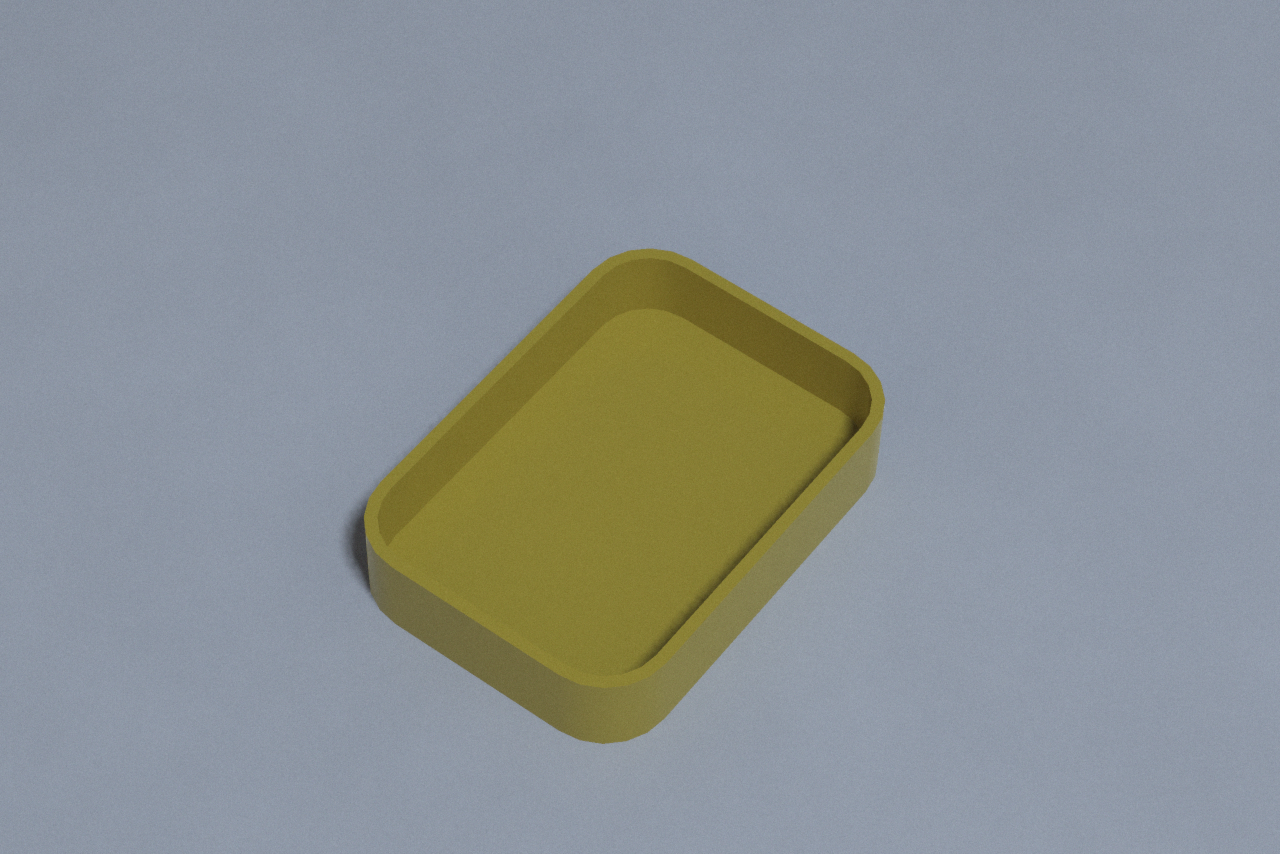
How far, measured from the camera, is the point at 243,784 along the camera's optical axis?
0.587 m

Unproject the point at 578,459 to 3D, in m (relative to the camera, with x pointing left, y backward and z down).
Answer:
(0.012, -0.627, 0.006)

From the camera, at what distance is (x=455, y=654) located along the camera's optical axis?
600 mm

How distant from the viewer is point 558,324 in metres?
0.629

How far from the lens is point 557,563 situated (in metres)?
0.613

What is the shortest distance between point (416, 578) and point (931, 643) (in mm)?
95

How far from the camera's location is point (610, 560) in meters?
0.613

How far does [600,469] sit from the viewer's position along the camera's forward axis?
0.626 meters

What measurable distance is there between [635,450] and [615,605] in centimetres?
3.6

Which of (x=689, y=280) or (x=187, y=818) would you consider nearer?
(x=187, y=818)

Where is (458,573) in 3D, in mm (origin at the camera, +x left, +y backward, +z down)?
(33, -611, 27)

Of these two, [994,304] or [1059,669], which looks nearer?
[1059,669]

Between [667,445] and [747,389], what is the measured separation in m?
0.021

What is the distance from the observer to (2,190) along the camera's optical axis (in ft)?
2.197

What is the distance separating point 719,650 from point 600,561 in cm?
2.9

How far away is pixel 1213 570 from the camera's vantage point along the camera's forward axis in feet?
2.028

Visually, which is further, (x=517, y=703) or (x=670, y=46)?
(x=670, y=46)
